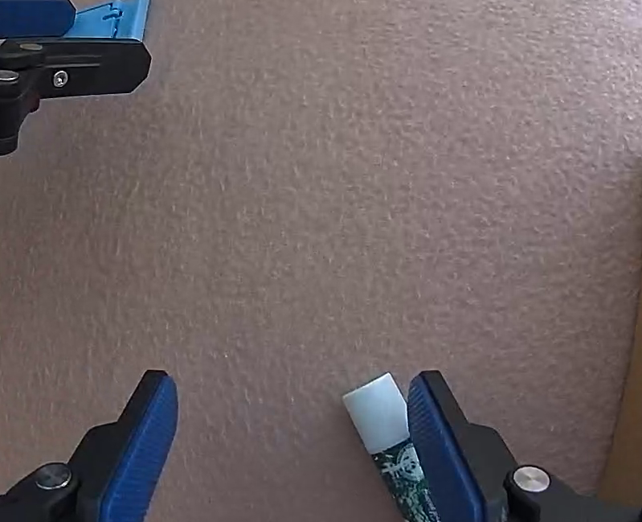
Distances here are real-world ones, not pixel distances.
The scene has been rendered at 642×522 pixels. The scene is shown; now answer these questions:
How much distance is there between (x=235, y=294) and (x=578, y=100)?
136mm

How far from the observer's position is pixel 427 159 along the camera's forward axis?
156mm

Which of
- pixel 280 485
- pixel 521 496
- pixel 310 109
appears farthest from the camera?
pixel 310 109

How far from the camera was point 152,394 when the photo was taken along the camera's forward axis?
9.7 cm

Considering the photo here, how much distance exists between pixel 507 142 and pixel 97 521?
15.4 cm

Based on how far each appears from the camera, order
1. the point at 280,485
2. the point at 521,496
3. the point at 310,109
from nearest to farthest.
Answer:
the point at 521,496
the point at 280,485
the point at 310,109

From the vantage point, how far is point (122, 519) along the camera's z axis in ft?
0.227

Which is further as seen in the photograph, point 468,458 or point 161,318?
point 161,318

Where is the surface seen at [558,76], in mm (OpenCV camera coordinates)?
(86, -66, 156)

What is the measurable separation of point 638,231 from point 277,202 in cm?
12.3

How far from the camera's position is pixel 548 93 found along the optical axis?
155mm

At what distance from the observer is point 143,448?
3.35 inches

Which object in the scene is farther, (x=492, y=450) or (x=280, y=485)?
(x=280, y=485)

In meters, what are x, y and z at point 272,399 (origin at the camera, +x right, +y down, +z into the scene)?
(-0.014, 0.042, 0.147)

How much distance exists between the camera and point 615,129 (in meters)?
0.149

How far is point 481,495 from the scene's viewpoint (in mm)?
68

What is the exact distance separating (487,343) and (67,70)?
150 millimetres

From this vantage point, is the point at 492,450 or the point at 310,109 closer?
the point at 492,450

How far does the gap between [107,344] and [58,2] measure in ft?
0.469

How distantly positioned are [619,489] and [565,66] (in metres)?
0.142

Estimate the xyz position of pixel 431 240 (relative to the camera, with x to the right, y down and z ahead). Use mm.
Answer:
(34, -6, 151)

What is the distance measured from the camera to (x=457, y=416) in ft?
0.294

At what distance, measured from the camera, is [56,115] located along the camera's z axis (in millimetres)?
179
